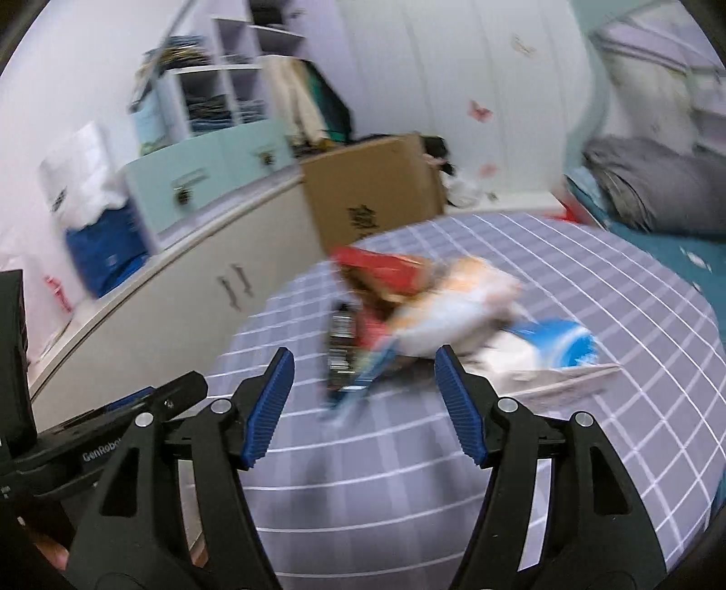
Which has the lower depth value, the spot at pixel (285, 282) or the spot at pixel (464, 180)?
Options: the spot at pixel (464, 180) | the spot at pixel (285, 282)
Answer: the spot at pixel (285, 282)
Depth estimate for the spot at pixel (159, 250), please.
Options: 65 inches | 41 inches | 102 inches | 26 inches
Answer: 26 inches
Is the spot at pixel (387, 442) out past 14 inches from the camera?
Options: No | Yes
Answer: No
how far between the spot at pixel (159, 250) and the spot at pixel (285, 282)
Options: 75 inches | 38 inches | 19 inches
Answer: 19 inches
Report the depth value at the spot at pixel (459, 381).
Options: 13 inches | 3 inches | 7 inches
Answer: 3 inches
